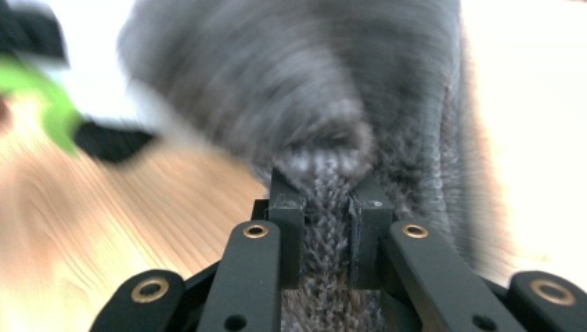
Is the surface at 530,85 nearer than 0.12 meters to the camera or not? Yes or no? no
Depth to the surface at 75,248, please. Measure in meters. approx. 0.242 meters
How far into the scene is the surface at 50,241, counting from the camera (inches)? approx. 9.9 inches
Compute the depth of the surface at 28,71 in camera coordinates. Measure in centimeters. approx. 13.5 centimeters
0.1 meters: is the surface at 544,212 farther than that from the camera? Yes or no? yes
